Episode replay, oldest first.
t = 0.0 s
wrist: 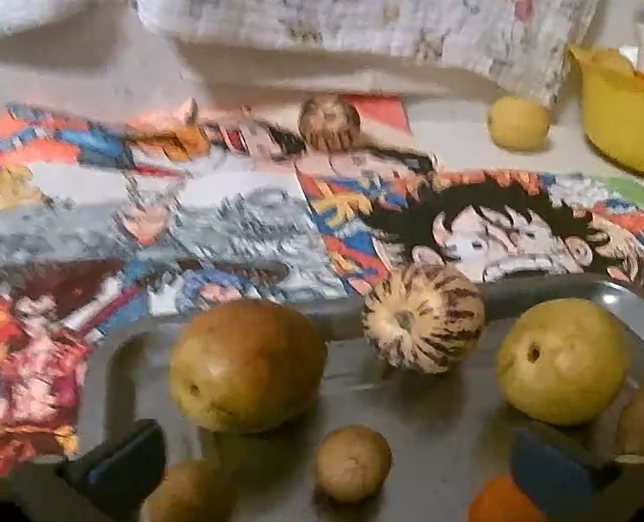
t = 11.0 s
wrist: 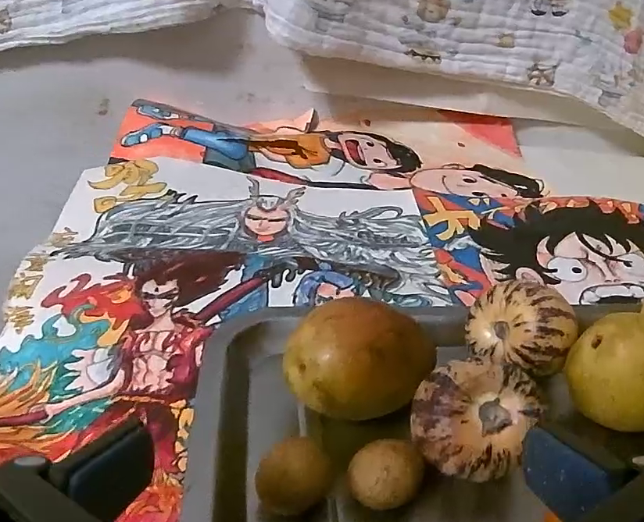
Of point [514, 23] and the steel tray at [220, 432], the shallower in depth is the steel tray at [220, 432].
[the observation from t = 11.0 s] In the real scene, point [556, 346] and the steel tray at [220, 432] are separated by 149 millimeters, point to point.
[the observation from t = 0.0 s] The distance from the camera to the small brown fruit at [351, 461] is 185 millimeters.
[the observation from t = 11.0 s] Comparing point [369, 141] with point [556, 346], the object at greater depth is point [369, 141].
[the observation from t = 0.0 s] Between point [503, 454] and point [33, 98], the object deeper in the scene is point [33, 98].
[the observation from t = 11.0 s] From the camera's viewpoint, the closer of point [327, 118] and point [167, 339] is point [167, 339].
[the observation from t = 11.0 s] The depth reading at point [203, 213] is 392 millimeters.
